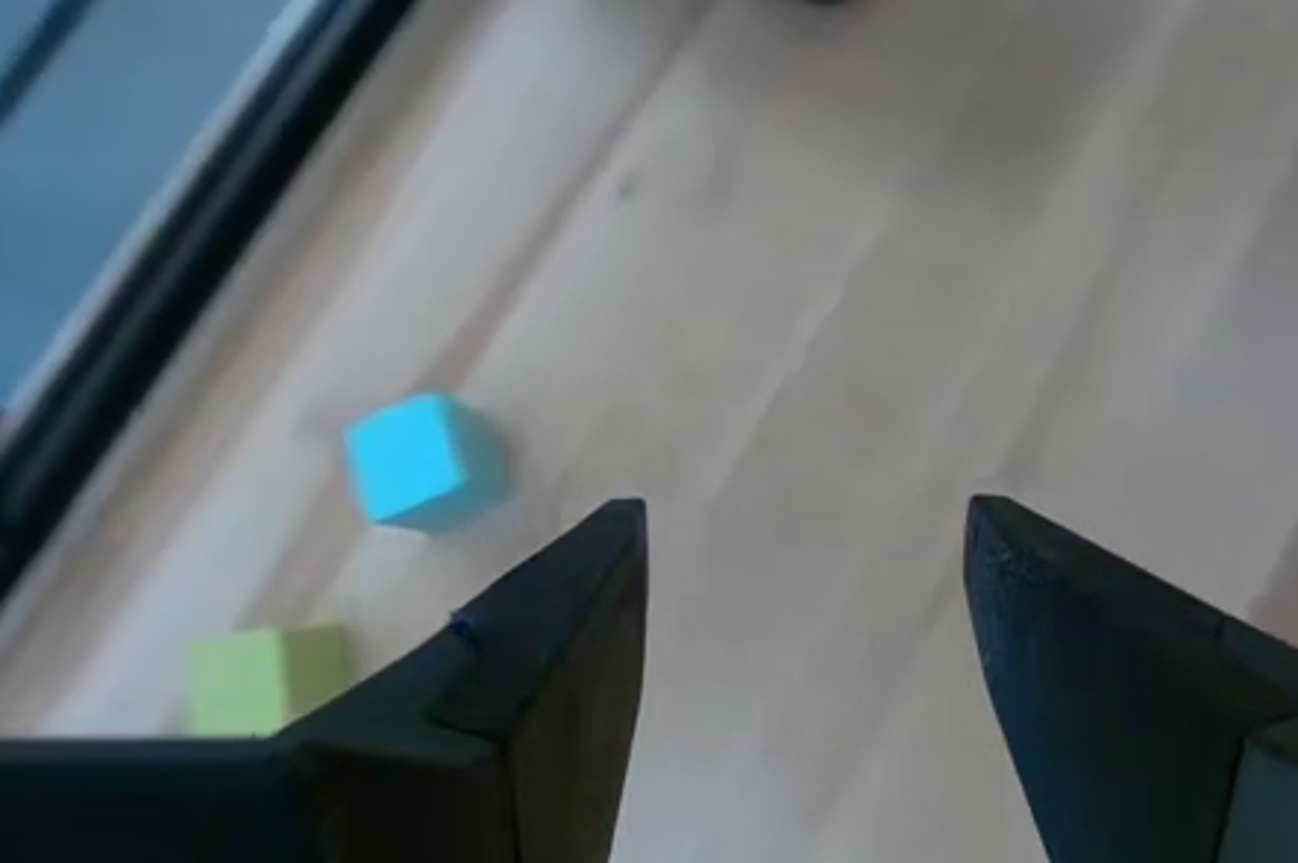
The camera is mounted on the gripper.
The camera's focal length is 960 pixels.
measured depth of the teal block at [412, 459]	26 cm.
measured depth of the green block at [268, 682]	25 cm.
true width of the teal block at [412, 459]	4 cm.
